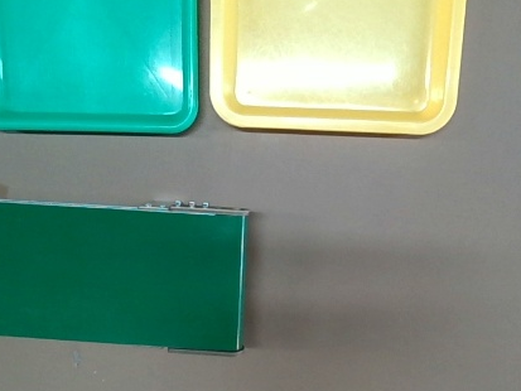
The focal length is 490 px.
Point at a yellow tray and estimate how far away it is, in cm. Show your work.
Pixel: (337, 29)
Opposite edges: (211, 35), (462, 35)
Apparent size = 462 - 211 = 251 px
Actual size ≈ 26.6 cm
Distance = focal length · actual size / apparent size = 490 · 26.6 / 251 = 51.9 cm
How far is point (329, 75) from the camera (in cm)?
54.5
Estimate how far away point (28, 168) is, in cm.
56.9
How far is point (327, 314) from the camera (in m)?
0.592
